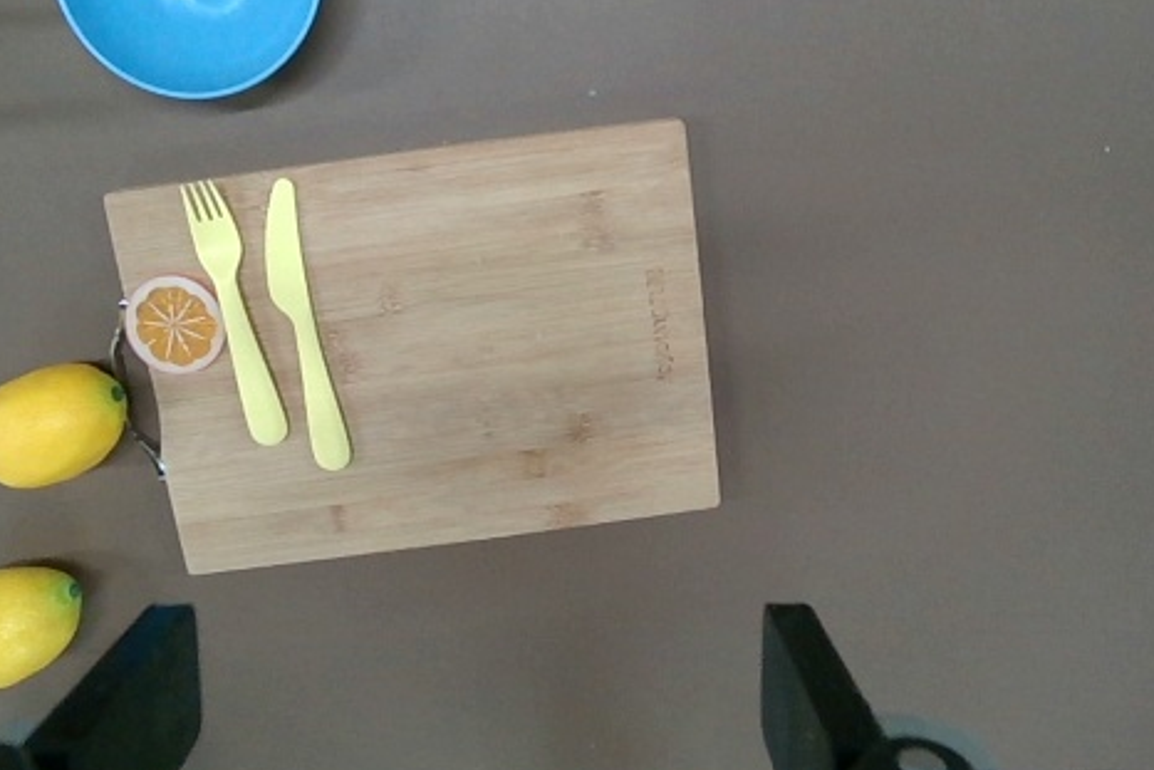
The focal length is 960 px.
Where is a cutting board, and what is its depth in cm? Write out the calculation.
Pixel: (461, 328)
Edges: (129, 385), (702, 314)
Size in pixels = sqrt((702 - 129)^2 + (385 - 314)^2) = 577 px
Actual size ≈ 34.1 cm
Distance = focal length * actual size / size in pixels = 960 * 34.1 / 577 = 56.7 cm
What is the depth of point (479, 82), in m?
0.543
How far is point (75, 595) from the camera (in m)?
0.572
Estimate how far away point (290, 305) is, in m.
0.548
